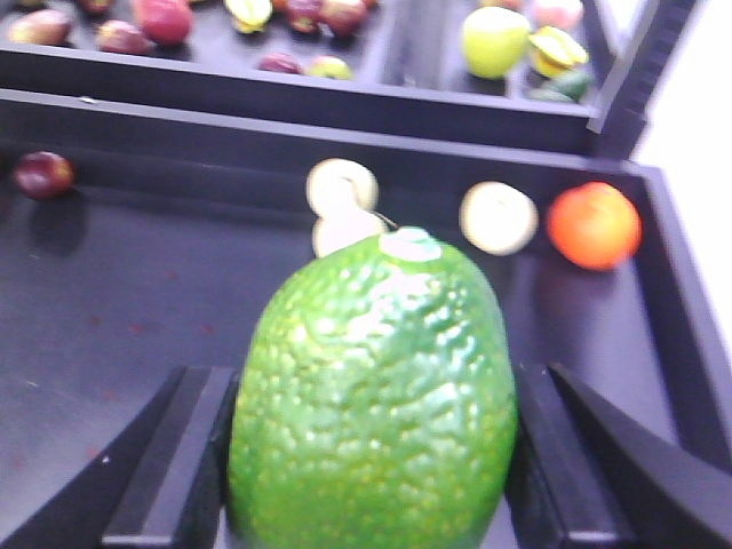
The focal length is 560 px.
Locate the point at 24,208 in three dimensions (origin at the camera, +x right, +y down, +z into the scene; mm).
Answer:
(-435, -61, 727)

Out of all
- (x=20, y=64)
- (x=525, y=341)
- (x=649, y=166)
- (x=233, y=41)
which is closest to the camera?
(x=525, y=341)

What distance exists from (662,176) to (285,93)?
20.65 inches

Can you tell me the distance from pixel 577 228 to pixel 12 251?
66.5 centimetres

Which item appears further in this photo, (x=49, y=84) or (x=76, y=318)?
(x=49, y=84)

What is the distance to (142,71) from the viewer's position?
840mm

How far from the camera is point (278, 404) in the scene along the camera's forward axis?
0.101 metres

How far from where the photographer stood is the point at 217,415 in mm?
102

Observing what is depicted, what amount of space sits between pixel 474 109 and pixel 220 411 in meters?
0.765

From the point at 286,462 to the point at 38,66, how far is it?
3.140 ft

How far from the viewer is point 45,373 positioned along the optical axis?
1.861ft

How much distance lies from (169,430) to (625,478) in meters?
0.073

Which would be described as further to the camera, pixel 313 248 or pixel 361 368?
pixel 313 248

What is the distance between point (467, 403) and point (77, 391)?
1.820 ft

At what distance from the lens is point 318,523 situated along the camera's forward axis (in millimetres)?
97

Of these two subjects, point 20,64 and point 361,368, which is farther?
point 20,64

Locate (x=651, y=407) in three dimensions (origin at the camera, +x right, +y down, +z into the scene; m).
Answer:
(0.283, 0.150, 0.563)

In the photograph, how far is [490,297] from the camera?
0.121 m

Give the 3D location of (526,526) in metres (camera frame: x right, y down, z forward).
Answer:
(0.028, 0.047, 0.098)

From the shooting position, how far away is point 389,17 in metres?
1.123

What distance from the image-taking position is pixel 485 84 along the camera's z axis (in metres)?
0.968

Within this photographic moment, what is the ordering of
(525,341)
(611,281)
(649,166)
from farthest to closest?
(649,166) → (611,281) → (525,341)

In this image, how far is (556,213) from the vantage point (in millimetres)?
681
